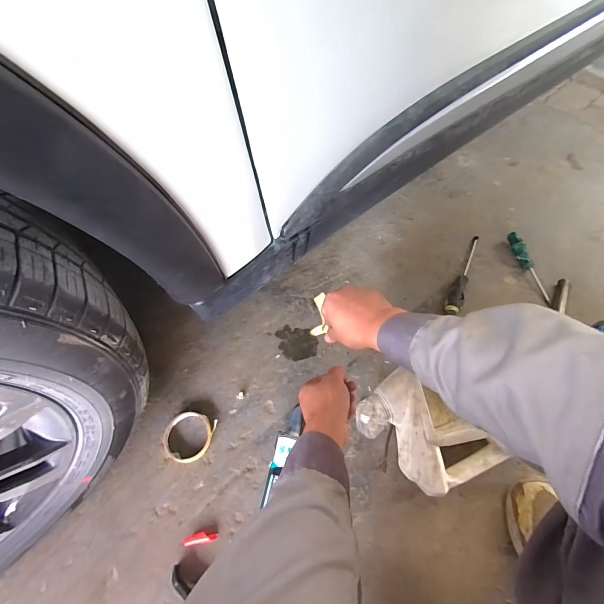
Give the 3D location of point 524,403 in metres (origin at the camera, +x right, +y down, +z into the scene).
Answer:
(0.160, 0.073, 0.243)

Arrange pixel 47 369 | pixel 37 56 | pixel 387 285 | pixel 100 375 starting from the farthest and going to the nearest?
pixel 387 285 > pixel 100 375 > pixel 47 369 > pixel 37 56

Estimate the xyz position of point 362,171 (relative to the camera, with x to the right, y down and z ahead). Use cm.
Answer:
(7.4, -16.0, 41.2)

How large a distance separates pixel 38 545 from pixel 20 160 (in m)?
0.613

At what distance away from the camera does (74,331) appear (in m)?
0.289

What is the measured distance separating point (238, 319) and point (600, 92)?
1451 mm

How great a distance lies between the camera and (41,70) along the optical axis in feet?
0.478

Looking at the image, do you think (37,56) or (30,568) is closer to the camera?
(37,56)

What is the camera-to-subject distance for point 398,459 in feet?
1.861

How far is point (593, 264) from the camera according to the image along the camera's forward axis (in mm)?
790

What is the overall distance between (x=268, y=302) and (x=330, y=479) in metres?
0.464

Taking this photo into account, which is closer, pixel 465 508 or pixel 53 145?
pixel 53 145

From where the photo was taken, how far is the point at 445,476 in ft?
1.750

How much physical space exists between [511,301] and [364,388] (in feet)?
1.298

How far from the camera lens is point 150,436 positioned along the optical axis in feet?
1.937

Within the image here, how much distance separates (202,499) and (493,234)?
85.7 cm

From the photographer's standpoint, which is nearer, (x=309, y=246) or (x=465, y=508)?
(x=309, y=246)

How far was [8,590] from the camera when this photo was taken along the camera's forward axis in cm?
48.6

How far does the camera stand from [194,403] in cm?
63.0

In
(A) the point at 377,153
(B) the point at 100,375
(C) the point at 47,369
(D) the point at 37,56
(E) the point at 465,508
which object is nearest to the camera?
(D) the point at 37,56

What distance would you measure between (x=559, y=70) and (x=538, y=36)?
14.7 cm

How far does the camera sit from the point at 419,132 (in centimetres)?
43.5

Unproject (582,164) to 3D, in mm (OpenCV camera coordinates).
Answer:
(795, -389, 954)
